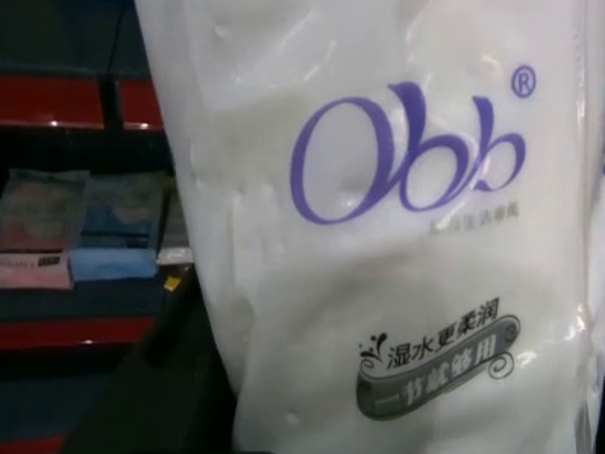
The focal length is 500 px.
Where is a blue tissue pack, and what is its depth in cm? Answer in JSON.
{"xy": [112, 254], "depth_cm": 71.9}
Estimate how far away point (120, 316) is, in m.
0.71
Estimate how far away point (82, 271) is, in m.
0.71
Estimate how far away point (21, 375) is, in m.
0.98
